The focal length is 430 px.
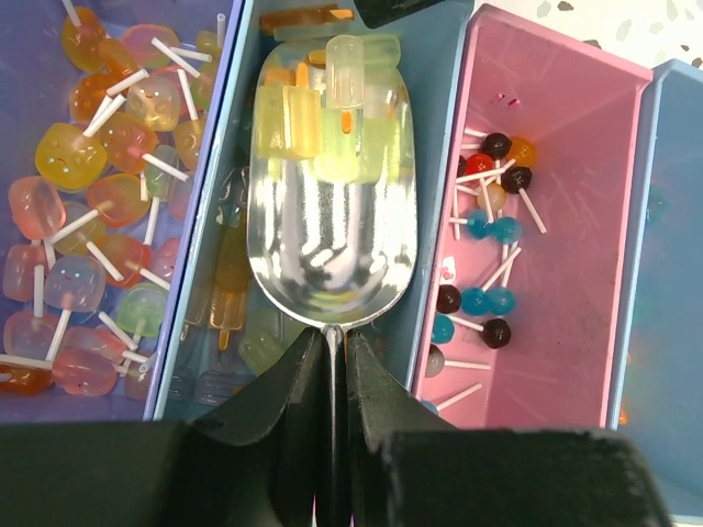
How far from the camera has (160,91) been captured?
173 millimetres

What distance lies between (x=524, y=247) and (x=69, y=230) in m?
0.201

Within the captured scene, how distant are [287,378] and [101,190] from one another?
0.120 m

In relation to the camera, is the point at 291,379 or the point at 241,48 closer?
the point at 291,379

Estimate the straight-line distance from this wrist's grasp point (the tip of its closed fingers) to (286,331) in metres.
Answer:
0.045

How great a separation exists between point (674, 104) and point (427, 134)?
114 millimetres

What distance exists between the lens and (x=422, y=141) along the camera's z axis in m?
0.163

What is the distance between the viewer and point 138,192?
0.562ft

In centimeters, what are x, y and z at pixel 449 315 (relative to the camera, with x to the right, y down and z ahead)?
(4.4, 2.3, 20.7)

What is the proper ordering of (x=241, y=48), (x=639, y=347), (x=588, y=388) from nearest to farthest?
(x=241, y=48), (x=588, y=388), (x=639, y=347)

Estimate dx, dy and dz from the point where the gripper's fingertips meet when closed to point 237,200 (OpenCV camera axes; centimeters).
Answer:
(-4.4, -5.3, 3.5)

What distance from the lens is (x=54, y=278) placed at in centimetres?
16.2

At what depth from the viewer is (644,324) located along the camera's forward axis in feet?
0.759

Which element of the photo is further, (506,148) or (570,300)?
(506,148)

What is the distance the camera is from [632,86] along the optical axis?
0.168 metres

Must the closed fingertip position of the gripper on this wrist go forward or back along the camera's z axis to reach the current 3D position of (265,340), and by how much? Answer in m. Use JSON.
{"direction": "forward", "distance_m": 0.036}

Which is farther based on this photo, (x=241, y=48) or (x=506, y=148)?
(x=506, y=148)

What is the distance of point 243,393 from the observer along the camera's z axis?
0.090 metres

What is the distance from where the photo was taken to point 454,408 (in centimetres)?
20.7

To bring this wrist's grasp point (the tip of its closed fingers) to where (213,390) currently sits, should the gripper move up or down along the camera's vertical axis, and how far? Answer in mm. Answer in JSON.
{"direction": "down", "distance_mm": 28}

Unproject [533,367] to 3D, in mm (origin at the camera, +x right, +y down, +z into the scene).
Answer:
(80, 46, 196)

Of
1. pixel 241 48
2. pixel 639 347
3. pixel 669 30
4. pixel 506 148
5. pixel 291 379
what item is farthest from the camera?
pixel 669 30

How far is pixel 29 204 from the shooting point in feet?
0.519

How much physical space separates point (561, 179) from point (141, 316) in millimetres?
196

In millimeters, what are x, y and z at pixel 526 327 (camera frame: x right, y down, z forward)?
(79, 29, 202)

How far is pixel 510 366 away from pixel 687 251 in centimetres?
11.2

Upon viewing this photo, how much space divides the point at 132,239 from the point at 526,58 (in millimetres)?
172
